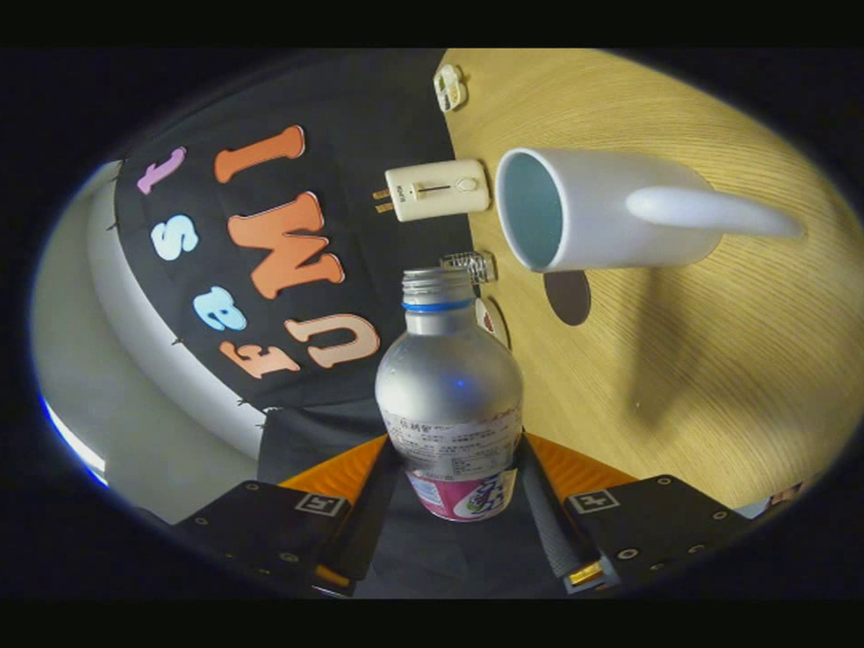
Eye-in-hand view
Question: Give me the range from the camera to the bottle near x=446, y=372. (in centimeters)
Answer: 10.0 centimeters

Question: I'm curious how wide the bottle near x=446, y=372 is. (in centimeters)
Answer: 5.6 centimeters

